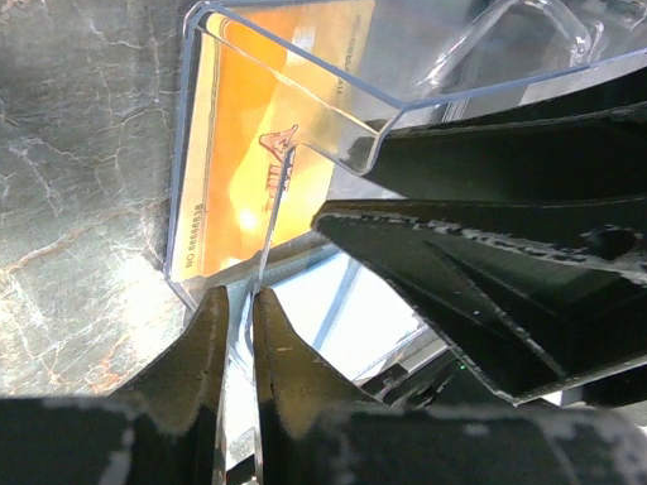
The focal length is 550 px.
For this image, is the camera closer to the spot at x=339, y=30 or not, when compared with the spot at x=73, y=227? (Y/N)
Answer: N.
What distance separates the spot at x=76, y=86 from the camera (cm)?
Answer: 11.5
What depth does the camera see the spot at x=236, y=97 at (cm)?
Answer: 15.1
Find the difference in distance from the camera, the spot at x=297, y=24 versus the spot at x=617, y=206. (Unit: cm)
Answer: 2.3
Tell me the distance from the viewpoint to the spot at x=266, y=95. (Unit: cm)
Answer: 15.8
